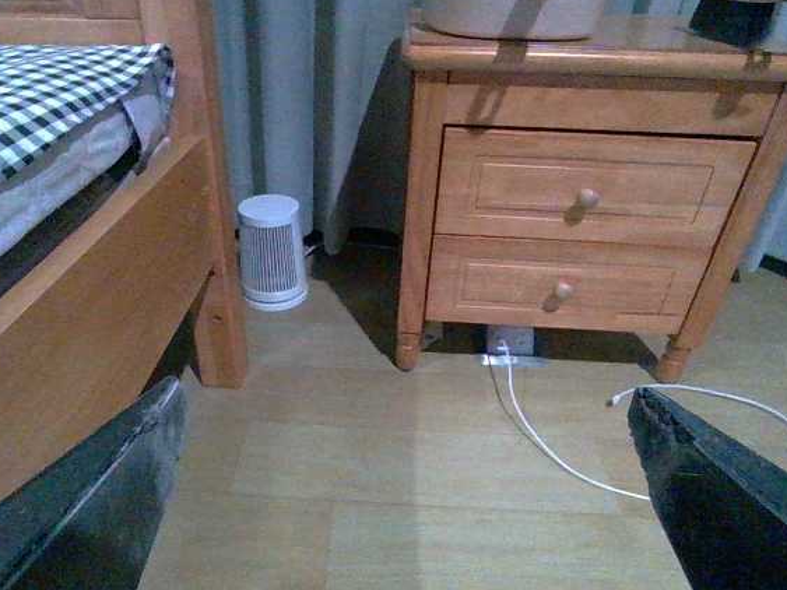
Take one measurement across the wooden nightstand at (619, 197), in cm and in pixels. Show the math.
Actual size ≈ 44.9 cm
Endpoints: (408, 192), (767, 201)
Size in pixels = √((767 - 408)² + (201 - 192)²) = 359 px
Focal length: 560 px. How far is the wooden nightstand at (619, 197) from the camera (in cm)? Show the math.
Distance = focal length × actual size / size in pixels = 560 × 44.9 / 359 = 70.0 cm
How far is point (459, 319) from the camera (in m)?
0.83
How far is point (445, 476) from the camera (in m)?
0.73
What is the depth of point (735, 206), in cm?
69.9
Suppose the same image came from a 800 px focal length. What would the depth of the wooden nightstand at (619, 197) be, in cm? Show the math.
Distance = focal length × actual size / size in pixels = 800 × 44.9 / 359 = 100.1 cm
